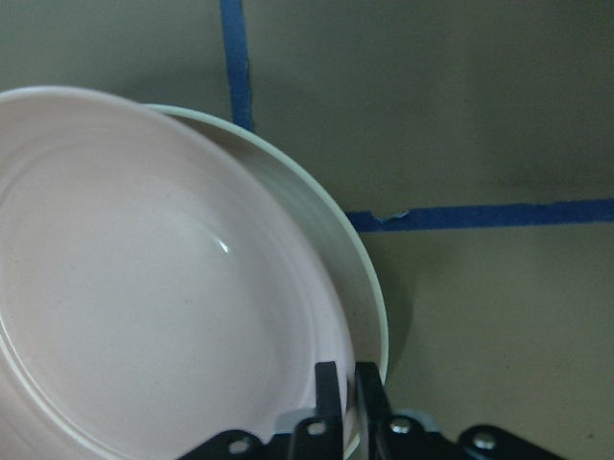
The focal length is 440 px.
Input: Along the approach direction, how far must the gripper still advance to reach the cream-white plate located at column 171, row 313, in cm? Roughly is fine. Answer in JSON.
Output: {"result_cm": 4}
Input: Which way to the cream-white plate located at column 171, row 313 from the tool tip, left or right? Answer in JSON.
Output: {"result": "left"}
